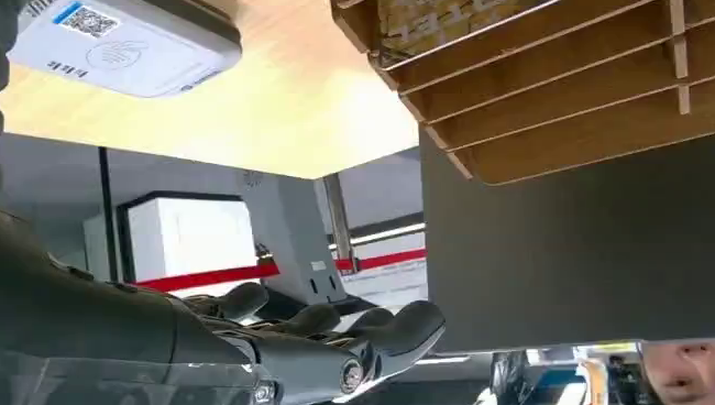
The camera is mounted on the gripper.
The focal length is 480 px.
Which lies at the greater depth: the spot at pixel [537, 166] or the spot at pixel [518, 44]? the spot at pixel [537, 166]
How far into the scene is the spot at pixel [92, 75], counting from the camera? 291 millimetres
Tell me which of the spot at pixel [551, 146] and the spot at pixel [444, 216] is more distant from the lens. the spot at pixel [444, 216]
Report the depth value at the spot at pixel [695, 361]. 702 millimetres
